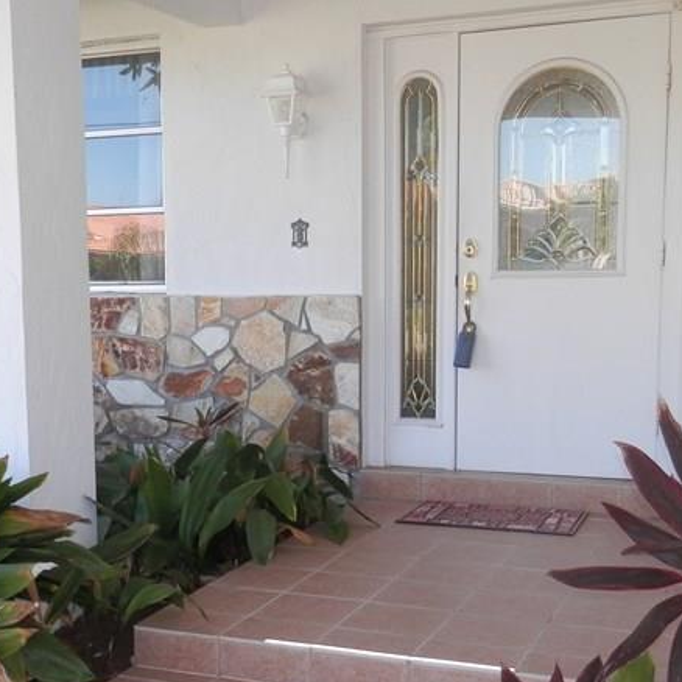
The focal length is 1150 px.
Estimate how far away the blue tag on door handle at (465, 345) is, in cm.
541.9
